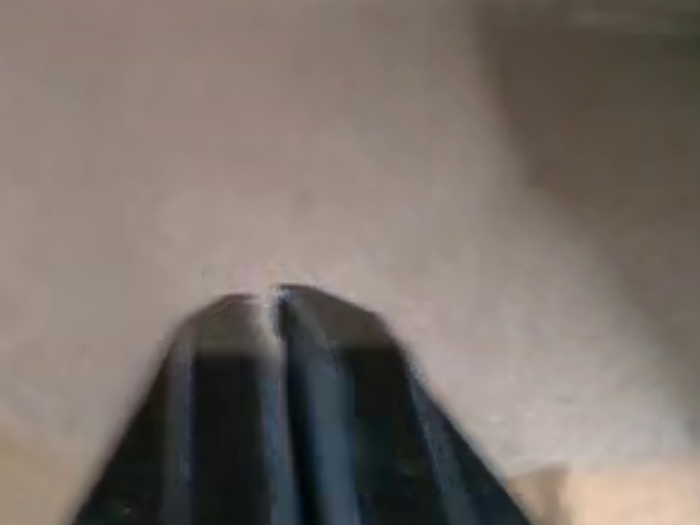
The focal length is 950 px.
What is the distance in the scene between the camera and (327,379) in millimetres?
74

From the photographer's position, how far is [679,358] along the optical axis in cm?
12.6

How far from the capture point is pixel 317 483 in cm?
6.7

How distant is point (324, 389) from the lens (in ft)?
0.241

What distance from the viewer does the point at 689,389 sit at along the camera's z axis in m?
0.122

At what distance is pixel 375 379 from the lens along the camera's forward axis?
0.245 feet

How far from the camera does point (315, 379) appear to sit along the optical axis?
7.4 cm
